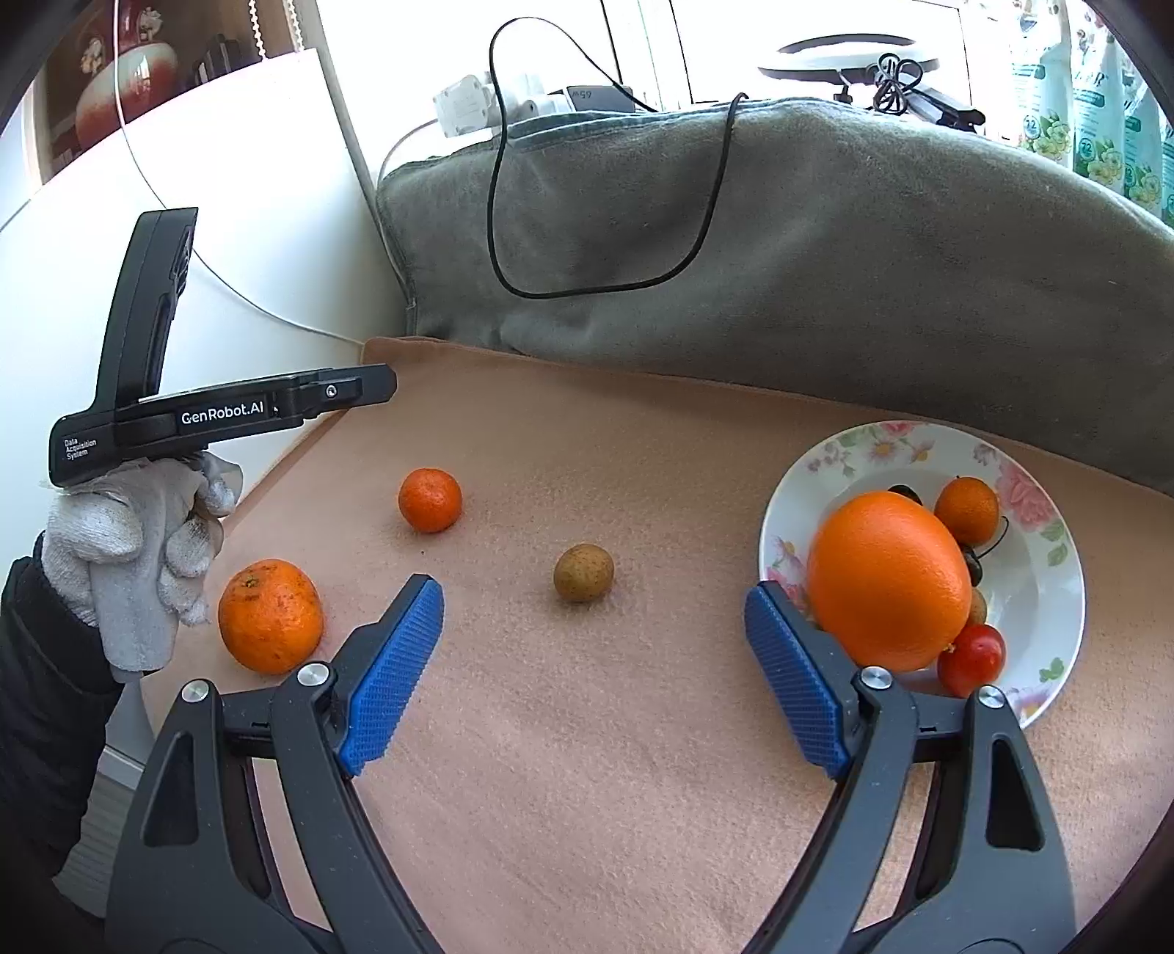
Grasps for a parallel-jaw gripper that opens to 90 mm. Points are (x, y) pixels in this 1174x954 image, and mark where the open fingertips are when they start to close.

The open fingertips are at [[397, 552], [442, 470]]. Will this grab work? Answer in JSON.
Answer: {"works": true}

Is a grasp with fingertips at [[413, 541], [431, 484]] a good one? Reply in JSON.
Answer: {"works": true}

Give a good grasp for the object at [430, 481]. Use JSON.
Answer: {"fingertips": [[395, 534], [474, 481]]}

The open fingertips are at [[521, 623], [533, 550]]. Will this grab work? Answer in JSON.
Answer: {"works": false, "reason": "misses"}

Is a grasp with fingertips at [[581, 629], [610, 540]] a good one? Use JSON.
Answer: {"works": true}

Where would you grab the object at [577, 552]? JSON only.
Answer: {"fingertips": [[539, 599], [635, 562]]}

